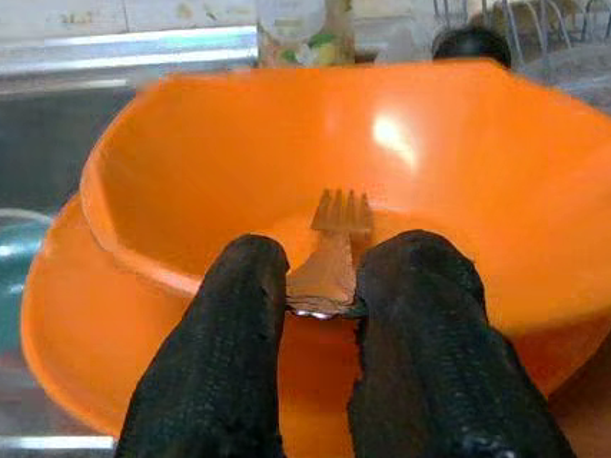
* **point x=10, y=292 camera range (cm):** 43
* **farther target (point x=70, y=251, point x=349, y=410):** point x=70, y=251
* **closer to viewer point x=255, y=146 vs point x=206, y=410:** point x=206, y=410
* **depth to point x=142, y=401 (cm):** 7
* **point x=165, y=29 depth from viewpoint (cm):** 58
